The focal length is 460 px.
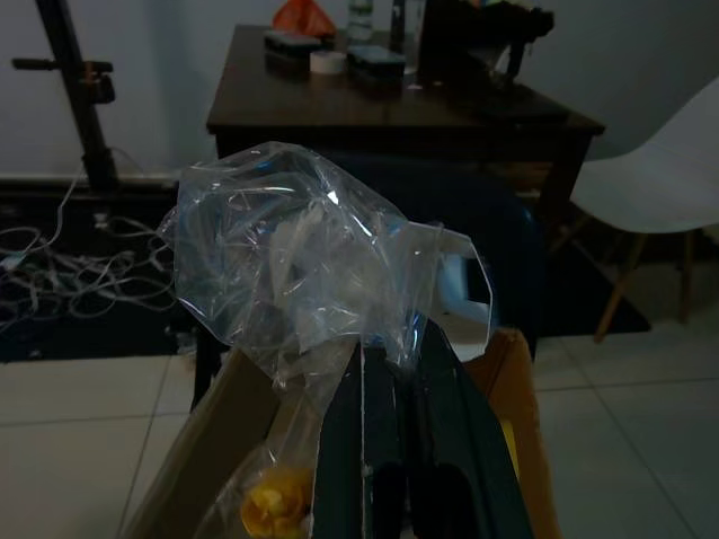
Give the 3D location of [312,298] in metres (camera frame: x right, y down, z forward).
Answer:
(-0.011, 0.007, 0.113)

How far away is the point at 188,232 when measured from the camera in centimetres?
12.7

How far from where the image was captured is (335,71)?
39.49 inches

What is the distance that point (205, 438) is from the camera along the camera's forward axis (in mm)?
426

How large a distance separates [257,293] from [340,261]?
0.082 ft

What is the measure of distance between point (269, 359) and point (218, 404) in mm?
353

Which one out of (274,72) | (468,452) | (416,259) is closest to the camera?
(468,452)

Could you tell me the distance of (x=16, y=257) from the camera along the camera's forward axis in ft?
4.649

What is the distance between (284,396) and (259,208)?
2.04 inches

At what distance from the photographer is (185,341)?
1.164m

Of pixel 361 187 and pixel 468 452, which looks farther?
pixel 361 187

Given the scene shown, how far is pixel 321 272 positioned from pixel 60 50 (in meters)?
1.563

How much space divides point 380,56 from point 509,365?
0.738 meters

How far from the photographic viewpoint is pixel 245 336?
125 millimetres

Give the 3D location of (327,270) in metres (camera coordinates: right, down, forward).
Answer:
(-0.008, 0.000, 0.112)

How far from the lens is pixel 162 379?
1144 millimetres

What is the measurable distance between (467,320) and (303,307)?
0.133ft

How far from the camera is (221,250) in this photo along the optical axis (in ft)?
0.414

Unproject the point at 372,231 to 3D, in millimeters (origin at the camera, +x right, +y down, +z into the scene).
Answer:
(3, -9, 108)

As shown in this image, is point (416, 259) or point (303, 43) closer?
point (416, 259)

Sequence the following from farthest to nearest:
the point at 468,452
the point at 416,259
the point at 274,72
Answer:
the point at 274,72 > the point at 416,259 > the point at 468,452

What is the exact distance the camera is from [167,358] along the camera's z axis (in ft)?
3.921
